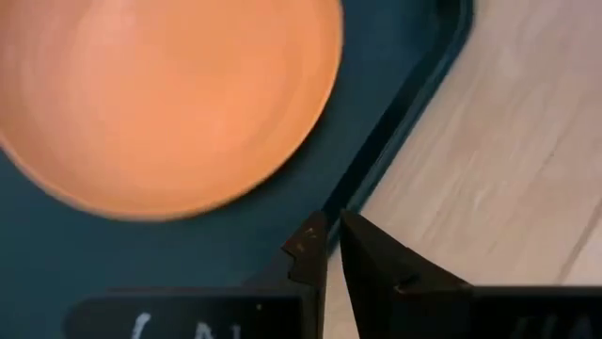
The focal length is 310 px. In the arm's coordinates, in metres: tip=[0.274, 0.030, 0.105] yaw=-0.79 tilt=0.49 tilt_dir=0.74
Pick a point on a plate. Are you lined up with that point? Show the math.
Plate: pixel (164, 93)
Where the gripper would land: (314, 221)
Offset right in the picture ≈ -0.117 m
Offset up in the picture ≈ 0.099 m
Picture right, in the arm's axes = (cos(yaw), sin(yaw)) = (cos(-0.79), sin(-0.79)) = (0.704, -0.710)
Picture up, in the arm's axes = (-sin(yaw), cos(yaw)) = (0.710, 0.704)
Move = offset right × picture right + offset up × picture up = -0.117 × (0.704, -0.710) + 0.099 × (0.710, 0.704) = (-0.012, 0.153) m
Target = tip + move = (0.274, 0.030) + (-0.012, 0.153) = (0.262, 0.183) m
Distance to move = √((-0.012)² + 0.153²) = 0.153 m
Lined up (within 0.02 m)? 0.153 ≥ 0.02, so no
